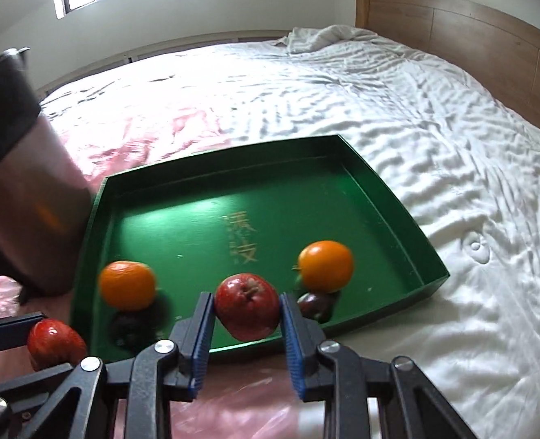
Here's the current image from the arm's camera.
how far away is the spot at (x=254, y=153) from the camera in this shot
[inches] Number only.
11.7

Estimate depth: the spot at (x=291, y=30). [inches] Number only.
61.0

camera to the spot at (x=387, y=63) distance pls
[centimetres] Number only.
67.0

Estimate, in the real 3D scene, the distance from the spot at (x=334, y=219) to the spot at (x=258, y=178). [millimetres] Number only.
101

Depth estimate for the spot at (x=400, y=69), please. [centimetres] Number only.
61.8

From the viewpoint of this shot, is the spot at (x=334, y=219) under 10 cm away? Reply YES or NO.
NO

